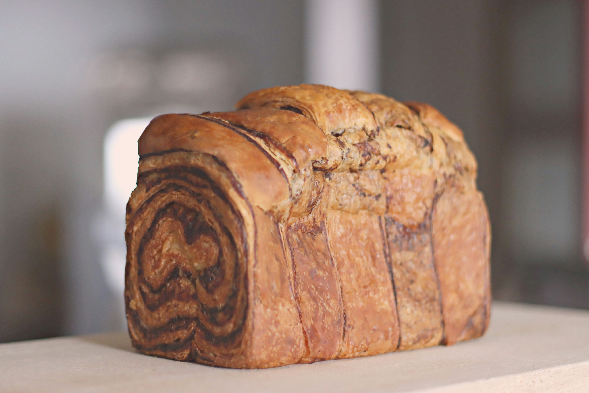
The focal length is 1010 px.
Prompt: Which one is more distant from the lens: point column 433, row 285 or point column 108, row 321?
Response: point column 108, row 321

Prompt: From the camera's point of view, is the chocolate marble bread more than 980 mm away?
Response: no

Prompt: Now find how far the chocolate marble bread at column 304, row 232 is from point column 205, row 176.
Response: 64 mm

